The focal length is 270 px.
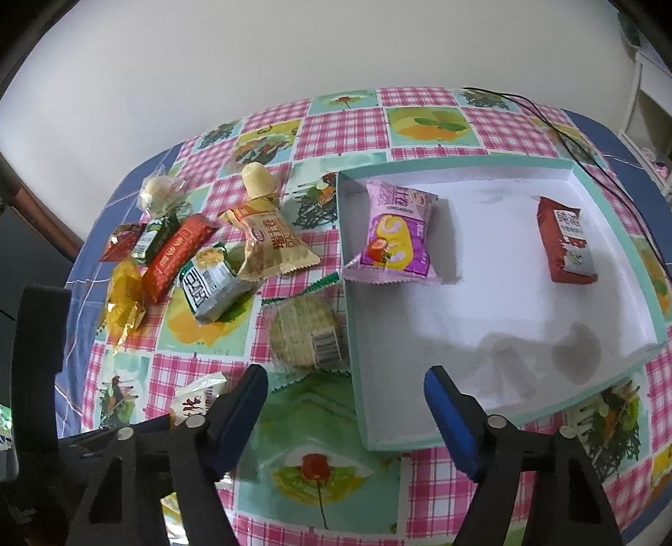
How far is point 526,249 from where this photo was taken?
0.189m

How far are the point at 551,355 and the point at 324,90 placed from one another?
20.30 inches

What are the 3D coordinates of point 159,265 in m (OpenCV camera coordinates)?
(-0.211, -0.014, 0.268)

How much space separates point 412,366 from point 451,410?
0.301 feet

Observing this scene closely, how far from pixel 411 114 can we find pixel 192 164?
374 millimetres

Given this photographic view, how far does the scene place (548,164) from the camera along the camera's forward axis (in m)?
0.213

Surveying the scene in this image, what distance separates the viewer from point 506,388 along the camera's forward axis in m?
0.141

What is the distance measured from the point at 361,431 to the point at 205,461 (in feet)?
0.307

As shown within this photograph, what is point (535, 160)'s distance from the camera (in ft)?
0.699

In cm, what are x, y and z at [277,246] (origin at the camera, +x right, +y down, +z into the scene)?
(-4.6, -2.2, 20.8)

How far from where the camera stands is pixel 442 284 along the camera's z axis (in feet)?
0.627

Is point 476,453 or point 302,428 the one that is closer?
point 476,453

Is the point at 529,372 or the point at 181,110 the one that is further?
the point at 181,110

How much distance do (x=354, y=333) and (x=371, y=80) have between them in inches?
17.82

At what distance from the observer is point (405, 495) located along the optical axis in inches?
4.66

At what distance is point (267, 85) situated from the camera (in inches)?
15.86

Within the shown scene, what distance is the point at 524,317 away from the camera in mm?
162

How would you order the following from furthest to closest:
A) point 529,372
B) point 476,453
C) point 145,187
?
point 145,187 → point 529,372 → point 476,453

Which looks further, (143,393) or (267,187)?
(267,187)

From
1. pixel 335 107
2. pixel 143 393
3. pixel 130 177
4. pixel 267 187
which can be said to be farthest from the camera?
pixel 130 177

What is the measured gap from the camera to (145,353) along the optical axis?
0.220m

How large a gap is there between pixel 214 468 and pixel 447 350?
158 millimetres

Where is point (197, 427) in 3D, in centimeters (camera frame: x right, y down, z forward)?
(-4.7, 4.9, 6.8)
